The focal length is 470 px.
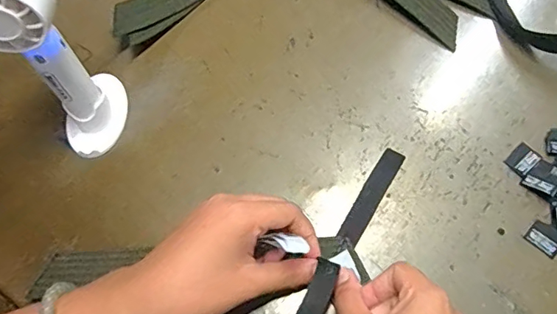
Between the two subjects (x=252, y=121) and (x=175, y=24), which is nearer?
(x=252, y=121)

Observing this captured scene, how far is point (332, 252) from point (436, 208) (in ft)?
0.280

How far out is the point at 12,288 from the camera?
36.2 centimetres

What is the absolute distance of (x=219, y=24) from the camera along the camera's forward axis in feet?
1.397

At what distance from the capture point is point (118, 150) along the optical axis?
1.291 feet

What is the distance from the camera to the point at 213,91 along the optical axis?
403 mm

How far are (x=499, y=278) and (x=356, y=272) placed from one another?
10.2cm

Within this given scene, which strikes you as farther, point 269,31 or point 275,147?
point 269,31

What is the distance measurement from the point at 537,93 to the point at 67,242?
15.36 inches

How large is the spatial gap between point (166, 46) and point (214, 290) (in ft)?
0.749

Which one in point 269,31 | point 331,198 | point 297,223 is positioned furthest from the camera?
point 269,31

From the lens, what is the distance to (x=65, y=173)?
39.1cm

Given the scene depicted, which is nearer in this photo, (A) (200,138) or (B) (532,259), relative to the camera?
(B) (532,259)

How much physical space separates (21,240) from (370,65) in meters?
0.305

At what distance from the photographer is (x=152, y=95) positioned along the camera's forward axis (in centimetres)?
40.8

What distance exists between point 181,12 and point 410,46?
0.682 ft

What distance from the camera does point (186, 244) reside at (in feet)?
0.966

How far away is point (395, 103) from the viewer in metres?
0.384

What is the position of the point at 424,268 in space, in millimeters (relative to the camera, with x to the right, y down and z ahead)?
(105, 80, 338)

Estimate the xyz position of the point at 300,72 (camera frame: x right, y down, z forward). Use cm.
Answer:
(1.9, -7.3, 40.2)

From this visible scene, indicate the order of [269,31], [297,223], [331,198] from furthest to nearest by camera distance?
[269,31], [331,198], [297,223]

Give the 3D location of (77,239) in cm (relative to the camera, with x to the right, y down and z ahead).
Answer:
(-14.9, 6.1, 37.3)

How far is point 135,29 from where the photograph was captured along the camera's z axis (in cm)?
41.9
